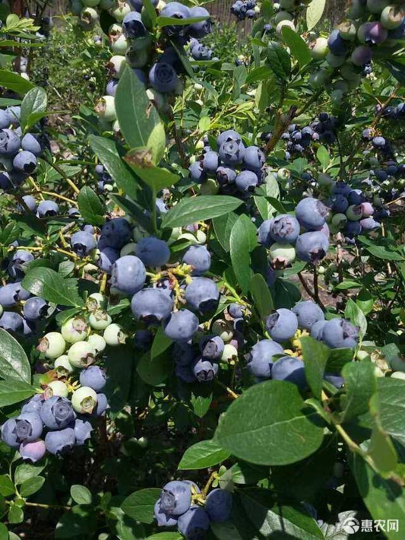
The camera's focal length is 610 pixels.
Prompt: How wide is the green leaf located at (270, 425), for grasping purposes?
Response: 1.2 inches.

Prompt: How wide must the gripper open to fit around the blueberry located at (128, 274)?
Response: 0.6 inches.

Prompt: Does the cluster of blueberries located at (285, 331) fit in 1 inch of space side to side?
Response: No.

Prompt: Find the depth of the green leaf located at (270, 425).
Response: 8.7 inches.

